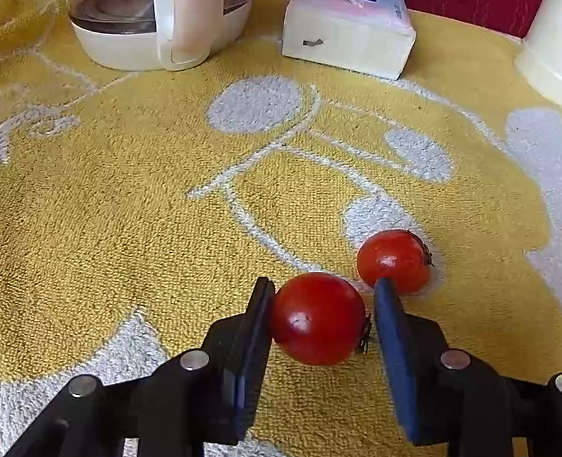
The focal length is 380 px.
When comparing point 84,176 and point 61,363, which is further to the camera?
point 84,176

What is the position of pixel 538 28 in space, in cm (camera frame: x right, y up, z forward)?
(25.8, 19.9, 28.2)

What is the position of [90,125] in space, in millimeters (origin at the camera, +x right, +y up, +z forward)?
(-109, 55, 192)

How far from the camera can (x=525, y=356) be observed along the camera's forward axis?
0.138 m

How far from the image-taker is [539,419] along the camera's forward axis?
59mm

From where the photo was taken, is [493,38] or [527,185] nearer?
[527,185]

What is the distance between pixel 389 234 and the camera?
0.148m

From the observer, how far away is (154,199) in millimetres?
168

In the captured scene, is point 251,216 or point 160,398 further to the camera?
point 251,216

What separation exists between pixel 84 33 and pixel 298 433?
0.273m

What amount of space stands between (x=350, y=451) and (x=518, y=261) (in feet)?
0.418

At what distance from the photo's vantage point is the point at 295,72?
24.8cm

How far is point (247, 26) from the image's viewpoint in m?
0.283

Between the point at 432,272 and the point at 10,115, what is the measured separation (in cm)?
25.3

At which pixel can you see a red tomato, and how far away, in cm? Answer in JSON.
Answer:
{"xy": [319, 318], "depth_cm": 10.5}

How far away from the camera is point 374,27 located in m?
0.230

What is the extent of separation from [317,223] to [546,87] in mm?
299

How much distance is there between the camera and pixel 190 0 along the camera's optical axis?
6.41 inches

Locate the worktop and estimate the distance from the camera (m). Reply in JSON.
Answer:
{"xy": [80, 215], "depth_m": 0.157}
